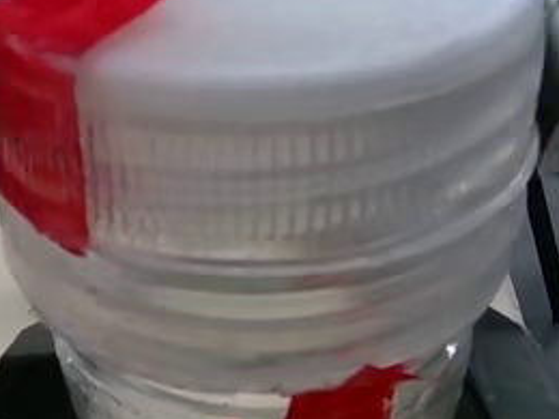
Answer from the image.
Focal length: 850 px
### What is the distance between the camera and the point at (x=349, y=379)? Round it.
6 centimeters

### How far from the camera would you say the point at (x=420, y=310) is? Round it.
6 centimeters

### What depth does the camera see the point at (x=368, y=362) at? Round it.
6 centimeters

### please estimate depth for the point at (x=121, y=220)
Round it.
5 centimeters

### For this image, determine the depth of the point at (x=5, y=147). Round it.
5 centimeters

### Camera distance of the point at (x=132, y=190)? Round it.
5 centimeters

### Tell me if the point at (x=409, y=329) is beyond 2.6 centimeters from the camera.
yes

